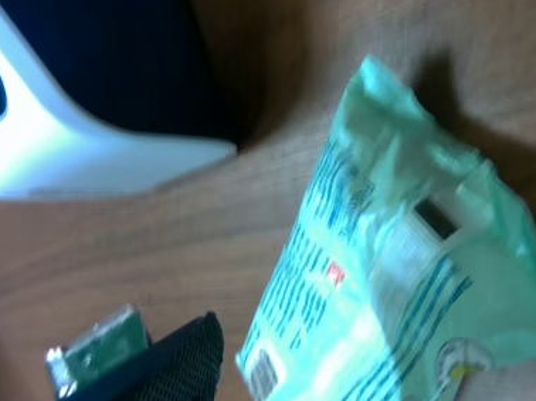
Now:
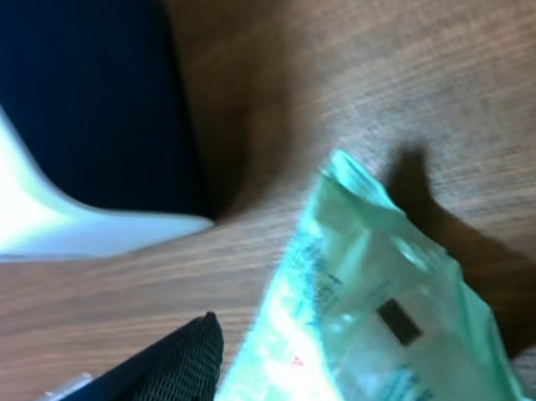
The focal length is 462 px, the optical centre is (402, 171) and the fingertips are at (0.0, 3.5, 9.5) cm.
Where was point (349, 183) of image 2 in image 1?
[379, 89]
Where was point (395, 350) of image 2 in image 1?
[434, 244]
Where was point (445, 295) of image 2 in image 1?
[480, 194]
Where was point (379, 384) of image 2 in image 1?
[418, 277]
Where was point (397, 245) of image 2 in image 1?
[429, 150]
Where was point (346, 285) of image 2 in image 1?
[380, 189]
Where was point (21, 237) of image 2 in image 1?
[53, 167]
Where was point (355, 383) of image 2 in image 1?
[393, 279]
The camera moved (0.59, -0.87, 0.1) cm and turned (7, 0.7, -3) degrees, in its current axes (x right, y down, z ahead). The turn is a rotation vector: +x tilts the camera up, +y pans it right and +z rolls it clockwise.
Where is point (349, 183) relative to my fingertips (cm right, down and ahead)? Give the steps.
Same point in image 1: (379, 89)
Lens distortion: small
Without the rotation = (379, 89) rotated by (-7, -0.7, 3) degrees = (376, 145)
Shift in y = 145 - 183 = -38 px
Pixels from centre = 145 - 171 = -26 px
Depth = (focal length * move down - pixels from centre * move ahead) / shift = (462 * (-0.87) - (-26) * 0.1) / (-38) = (-401.94 - (-2.6)) / (-38) = -399.34 / (-38) = 10.5 cm
Right of the camera = (x - centre x) * depth / focal length = (349 - 402) * 10.5 / 462 = -1.2 cm
Down from the camera = (y - centre y) * depth / focal length = (183 - 171) * 10.5 / 462 = 0.3 cm
From the fingertips = (right, down, depth) - fingertips = (-1.2, 0.3, 10.5) - (0.0, 3.5, 9.5) = (-1.2, -3.2, 1.0) cm
Between the fingers? no
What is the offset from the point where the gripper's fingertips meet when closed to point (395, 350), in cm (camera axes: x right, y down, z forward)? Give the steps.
Same point in image 1: (434, 244)
Lens distortion: small
Without the rotation = (434, 244) rotated by (-7, -0.7, 3) degrees = (424, 305)
Shift in y = 305 - 350 = -45 px
Pixels from centre = 305 - 171 = 134 px
Depth = (focal length * move down - pixels from centre * move ahead) / shift = (462 * (-0.87) - 134 * 0.1) / (-45) = (-401.94 - 13.4) / (-45) = -415.34 / (-45) = 9.2 cm
Right of the camera = (x - centre x) * depth / focal length = (395 - 402) * 9.2 / 462 = -0.1 cm
Down from the camera = (y - centre y) * depth / focal length = (350 - 171) * 9.2 / 462 = 3.6 cm
From the fingertips = (right, down, depth) - fingertips = (-0.1, 3.6, 9.2) - (0.0, 3.5, 9.5) = (-0.1, 0.1, -0.3) cm
Between the fingers? yes
